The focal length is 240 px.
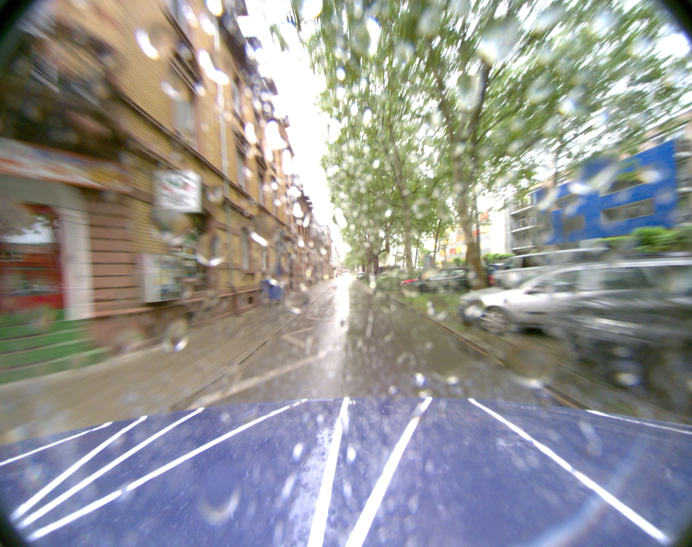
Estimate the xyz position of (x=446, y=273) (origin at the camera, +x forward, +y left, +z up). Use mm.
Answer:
(10974, -4481, 129)

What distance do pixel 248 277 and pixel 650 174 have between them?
3244 centimetres

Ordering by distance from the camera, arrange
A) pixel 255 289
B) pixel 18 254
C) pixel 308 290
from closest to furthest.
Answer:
pixel 18 254 → pixel 255 289 → pixel 308 290

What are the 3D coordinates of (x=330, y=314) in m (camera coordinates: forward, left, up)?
(9.73, 0.68, -1.53)

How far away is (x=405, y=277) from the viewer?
11.9m

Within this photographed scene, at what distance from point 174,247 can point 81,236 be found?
222cm

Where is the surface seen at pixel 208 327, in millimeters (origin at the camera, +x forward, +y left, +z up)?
(7238, 4139, -1534)

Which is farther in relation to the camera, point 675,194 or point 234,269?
point 675,194

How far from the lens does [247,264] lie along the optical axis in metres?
11.2

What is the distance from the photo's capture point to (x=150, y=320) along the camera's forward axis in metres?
5.23

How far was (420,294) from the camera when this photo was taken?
8731 millimetres

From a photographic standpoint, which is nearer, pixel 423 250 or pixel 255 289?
pixel 255 289

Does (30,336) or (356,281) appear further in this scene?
(356,281)

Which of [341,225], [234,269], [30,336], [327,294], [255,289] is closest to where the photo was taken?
[30,336]

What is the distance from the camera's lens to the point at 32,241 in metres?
7.64

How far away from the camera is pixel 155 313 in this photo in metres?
5.30

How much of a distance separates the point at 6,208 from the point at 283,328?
19.2ft

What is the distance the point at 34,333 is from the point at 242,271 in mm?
6309

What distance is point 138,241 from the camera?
5.14 m

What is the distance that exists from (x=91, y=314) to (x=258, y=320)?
464 centimetres

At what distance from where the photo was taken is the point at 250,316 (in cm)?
959

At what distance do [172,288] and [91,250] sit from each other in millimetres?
1533

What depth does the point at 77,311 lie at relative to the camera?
4306mm
